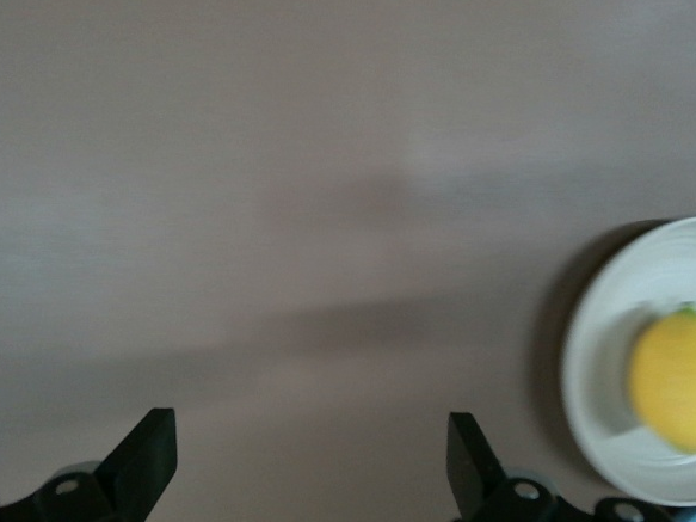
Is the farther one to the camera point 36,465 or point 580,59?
point 580,59

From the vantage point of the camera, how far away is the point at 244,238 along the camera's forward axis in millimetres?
281

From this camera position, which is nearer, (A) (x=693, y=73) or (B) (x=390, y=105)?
(B) (x=390, y=105)

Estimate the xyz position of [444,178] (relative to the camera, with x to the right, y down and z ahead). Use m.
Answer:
(0.062, -0.053, 0.297)

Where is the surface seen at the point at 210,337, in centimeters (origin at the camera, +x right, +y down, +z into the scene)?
(-8.4, 4.7, 28.3)

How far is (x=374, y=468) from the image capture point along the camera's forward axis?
1.004 ft

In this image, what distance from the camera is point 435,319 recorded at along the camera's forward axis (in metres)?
0.30

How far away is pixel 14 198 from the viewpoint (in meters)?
0.26

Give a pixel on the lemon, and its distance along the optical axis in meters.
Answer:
(678,380), 0.274 meters

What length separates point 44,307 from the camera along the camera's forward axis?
26.7cm

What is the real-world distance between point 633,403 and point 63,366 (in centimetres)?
36.0

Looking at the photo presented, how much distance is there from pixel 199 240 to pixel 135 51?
0.12 m

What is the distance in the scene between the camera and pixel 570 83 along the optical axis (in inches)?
11.98

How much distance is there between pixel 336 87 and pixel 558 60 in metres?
0.15

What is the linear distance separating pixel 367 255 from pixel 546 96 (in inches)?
6.20

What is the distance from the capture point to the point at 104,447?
0.28 m

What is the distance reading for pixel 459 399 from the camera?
1.020ft
